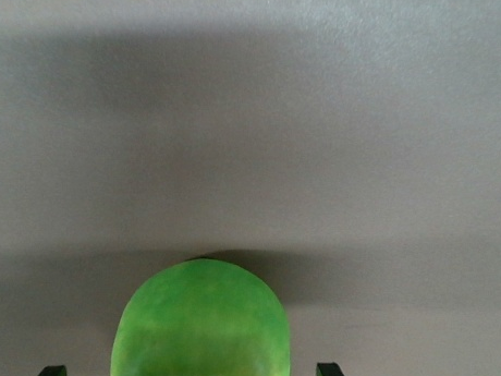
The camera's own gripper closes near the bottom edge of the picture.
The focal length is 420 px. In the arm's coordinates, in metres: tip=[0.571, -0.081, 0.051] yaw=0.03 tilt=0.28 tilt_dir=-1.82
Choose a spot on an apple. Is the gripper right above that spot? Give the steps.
Apple: pixel (202, 356)
Going straight down, the gripper lands at: (192, 372)
Offset right in the image: about 0.005 m
Offset up in the image: about 0.012 m
Image right, in the arm's axes = (cos(yaw), sin(yaw)) = (cos(0.03), sin(0.03)) = (1.000, 0.030)
Image up, in the arm's axes = (-sin(yaw), cos(yaw)) = (-0.030, 1.000)
Move = offset right * image right + offset up * image up = 0.005 * (1.000, 0.030) + 0.012 * (-0.030, 1.000) = (0.005, 0.012) m
New position = tip + move = (0.571, -0.081) + (0.005, 0.012) = (0.576, -0.069) m
Length of the move = sqrt(0.005^2 + 0.012^2) = 0.013 m
Lined up (within 0.02 m)? 0.013 < 0.02, so yes
